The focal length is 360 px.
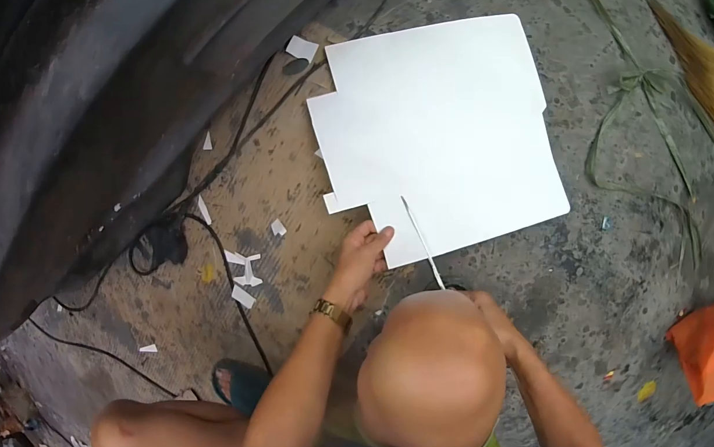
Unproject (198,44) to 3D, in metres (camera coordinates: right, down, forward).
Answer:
(-0.118, -0.132, 0.221)

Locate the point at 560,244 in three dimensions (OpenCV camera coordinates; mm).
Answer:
(384, 38, 594)

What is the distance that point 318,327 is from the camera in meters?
0.41

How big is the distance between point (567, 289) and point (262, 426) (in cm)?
60.1

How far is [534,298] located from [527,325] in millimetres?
62

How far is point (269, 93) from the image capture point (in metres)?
0.55

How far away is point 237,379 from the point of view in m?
0.61

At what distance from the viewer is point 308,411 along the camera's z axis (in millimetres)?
346

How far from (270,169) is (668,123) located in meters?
0.81

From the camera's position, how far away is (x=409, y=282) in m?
0.61

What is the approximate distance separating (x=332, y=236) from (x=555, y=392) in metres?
0.42

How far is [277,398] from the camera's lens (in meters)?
0.34

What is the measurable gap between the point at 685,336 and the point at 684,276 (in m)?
0.15

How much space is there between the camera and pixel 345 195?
51.4 cm

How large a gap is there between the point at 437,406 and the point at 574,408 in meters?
0.26

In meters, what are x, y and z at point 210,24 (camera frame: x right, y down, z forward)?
(-0.107, -0.143, 0.213)

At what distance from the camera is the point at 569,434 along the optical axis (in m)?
0.32

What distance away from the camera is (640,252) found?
1.940 feet
